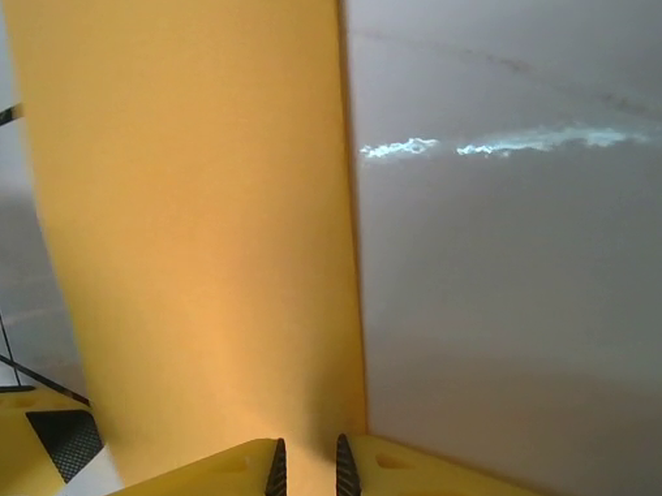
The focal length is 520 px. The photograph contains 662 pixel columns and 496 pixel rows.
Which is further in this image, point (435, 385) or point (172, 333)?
point (172, 333)

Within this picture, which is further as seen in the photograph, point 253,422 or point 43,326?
point 43,326

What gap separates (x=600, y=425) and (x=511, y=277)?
0.068 ft

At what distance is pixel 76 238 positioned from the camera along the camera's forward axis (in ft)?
0.472

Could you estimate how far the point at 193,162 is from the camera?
9.8 centimetres

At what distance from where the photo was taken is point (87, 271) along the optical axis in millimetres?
144

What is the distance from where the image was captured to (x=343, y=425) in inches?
3.53

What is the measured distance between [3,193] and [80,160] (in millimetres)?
73

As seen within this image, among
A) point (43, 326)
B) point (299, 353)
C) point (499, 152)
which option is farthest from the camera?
point (43, 326)

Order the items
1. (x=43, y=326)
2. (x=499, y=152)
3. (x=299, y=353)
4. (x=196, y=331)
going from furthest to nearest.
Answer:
1. (x=43, y=326)
2. (x=196, y=331)
3. (x=299, y=353)
4. (x=499, y=152)

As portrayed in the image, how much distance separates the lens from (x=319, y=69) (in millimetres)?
76

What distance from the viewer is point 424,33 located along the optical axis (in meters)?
0.066

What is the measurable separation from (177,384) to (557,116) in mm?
103

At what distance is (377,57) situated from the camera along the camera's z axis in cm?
7.1

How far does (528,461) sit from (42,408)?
0.162 metres

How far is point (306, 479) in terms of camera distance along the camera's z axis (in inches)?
3.91

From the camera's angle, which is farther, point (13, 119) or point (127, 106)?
point (13, 119)

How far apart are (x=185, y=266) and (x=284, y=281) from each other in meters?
0.030

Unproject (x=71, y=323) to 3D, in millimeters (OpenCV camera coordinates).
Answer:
(-87, 25, 166)

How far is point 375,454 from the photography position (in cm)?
8.0

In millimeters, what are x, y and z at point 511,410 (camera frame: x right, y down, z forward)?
(24, 22, 70)

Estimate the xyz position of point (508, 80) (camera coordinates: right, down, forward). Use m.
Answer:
(0.020, -0.019, 0.061)

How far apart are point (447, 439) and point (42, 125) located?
13.2 cm
